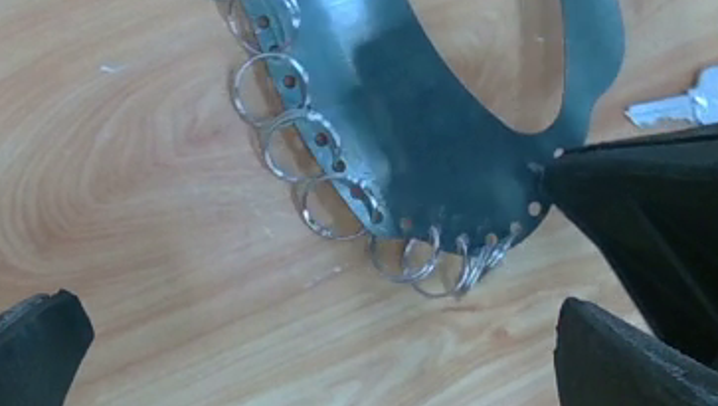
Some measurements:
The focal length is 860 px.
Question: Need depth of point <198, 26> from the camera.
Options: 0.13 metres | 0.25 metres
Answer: 0.25 metres

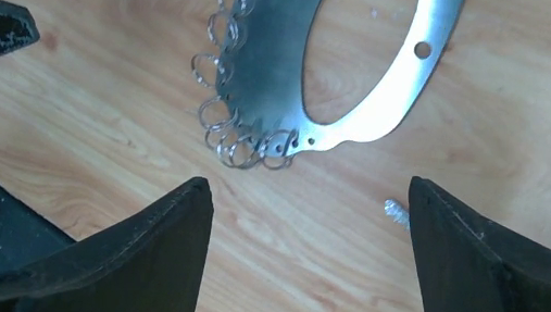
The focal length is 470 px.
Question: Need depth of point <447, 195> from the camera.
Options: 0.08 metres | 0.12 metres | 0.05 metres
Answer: 0.12 metres

